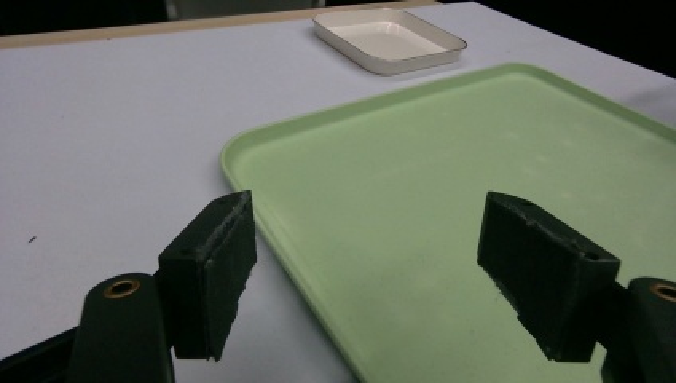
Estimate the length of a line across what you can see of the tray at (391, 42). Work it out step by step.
Physical size ≈ 17.3 cm
Edges: (326, 41), (464, 41)
Size in the image = 464 − 326 = 138 px
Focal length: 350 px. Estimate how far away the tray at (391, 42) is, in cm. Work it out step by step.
Depth = focal length × physical size ÷ size in the image = 350 × 17.3 ÷ 138 = 43.9 cm
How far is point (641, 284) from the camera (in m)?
0.07
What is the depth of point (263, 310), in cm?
16.5
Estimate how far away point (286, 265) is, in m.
0.17
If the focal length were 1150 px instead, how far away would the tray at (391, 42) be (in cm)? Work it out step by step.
Depth = focal length × physical size ÷ size in the image = 1150 × 17.3 ÷ 138 = 144.2 cm
